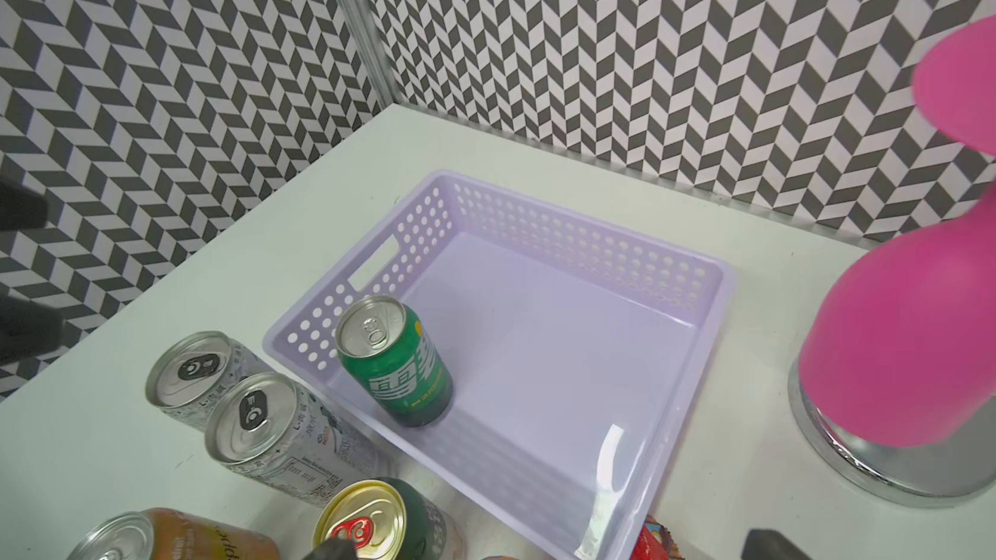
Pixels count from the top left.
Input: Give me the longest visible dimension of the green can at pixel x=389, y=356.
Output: Based on the photo, the length of the green can at pixel x=389, y=356 is estimated at 4.7 inches.
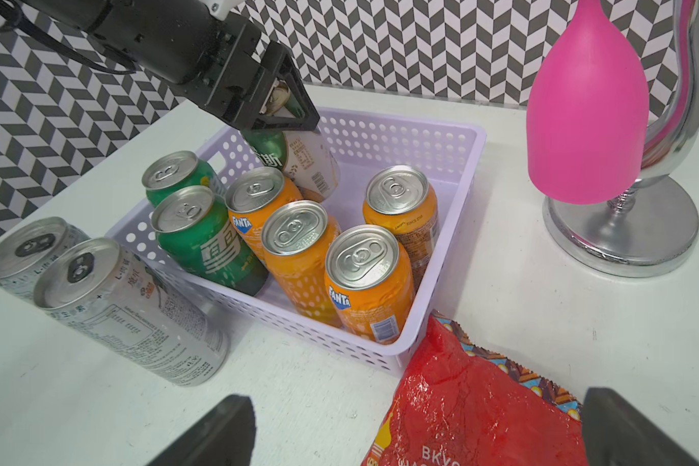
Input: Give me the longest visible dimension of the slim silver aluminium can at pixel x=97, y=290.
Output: Based on the photo, the length of the slim silver aluminium can at pixel x=97, y=290 is estimated at 5.9 inches.
